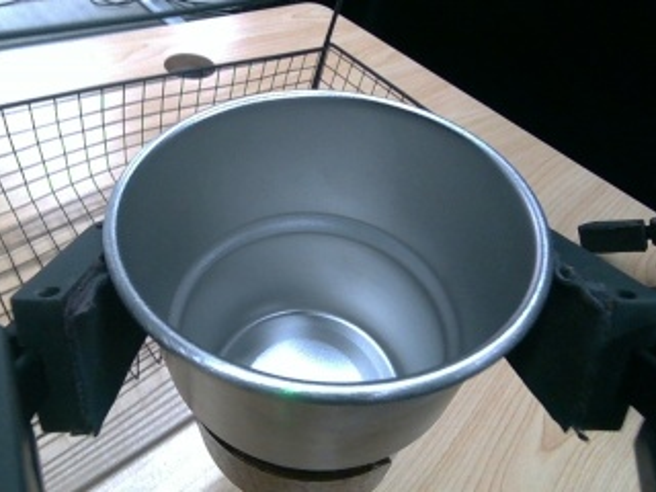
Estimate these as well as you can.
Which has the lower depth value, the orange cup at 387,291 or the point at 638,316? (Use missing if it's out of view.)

missing

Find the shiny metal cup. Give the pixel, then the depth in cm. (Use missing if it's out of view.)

326,275, 12.8 centimeters

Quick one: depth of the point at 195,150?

around 9.2 centimeters

